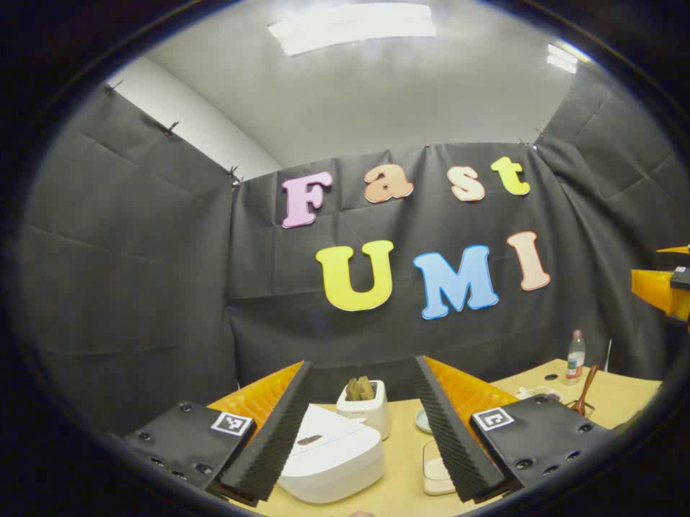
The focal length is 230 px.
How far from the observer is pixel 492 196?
0.987 metres

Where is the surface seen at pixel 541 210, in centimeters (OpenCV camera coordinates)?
(106.6, -30.6, 88.7)

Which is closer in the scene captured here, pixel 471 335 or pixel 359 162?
pixel 471 335

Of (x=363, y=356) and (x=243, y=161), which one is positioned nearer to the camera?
(x=363, y=356)

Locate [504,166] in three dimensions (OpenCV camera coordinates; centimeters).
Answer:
(92.6, -62.5, 100.4)

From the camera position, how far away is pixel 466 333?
87.2 cm

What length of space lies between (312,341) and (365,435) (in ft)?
2.114

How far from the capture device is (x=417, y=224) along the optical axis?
104.3 cm

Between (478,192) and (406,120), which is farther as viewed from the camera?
(406,120)

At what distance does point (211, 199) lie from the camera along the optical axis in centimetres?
120.3

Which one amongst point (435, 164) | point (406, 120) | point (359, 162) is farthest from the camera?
point (406, 120)

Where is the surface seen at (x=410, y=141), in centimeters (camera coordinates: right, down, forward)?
(85.4, -178.3, 261.8)

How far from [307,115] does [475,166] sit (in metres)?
2.175

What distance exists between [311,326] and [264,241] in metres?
0.592

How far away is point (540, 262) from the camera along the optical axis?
2.747ft

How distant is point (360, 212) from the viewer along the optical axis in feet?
3.745

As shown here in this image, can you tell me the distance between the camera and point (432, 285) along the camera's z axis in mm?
953

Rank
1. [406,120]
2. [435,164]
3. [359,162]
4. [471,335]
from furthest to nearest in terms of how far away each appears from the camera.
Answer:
1. [406,120]
2. [359,162]
3. [435,164]
4. [471,335]

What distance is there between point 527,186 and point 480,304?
827 millimetres

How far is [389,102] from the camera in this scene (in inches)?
77.81

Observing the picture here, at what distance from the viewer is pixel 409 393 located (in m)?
0.872

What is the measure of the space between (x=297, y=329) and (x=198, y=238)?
0.759 metres

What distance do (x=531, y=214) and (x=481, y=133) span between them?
215.6 centimetres
